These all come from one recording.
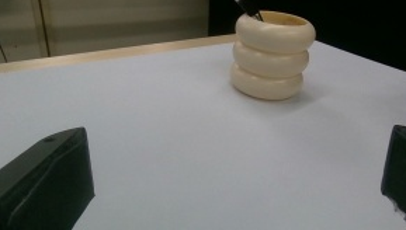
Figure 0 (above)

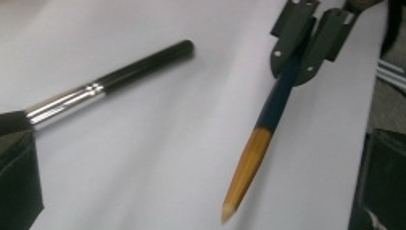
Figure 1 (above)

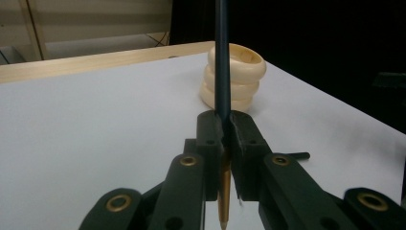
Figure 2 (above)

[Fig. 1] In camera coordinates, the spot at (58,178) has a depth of 18.2 cm.
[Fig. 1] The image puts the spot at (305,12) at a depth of 16.6 cm.
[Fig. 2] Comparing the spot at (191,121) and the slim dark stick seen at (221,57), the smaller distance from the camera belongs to the slim dark stick seen at (221,57).
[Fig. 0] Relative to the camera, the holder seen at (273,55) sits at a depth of 37.0 cm.
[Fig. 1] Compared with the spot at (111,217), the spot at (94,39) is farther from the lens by 5.7 cm.
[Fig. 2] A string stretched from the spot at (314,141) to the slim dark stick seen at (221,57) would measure 34.7 cm.
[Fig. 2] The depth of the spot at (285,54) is 97.0 cm.
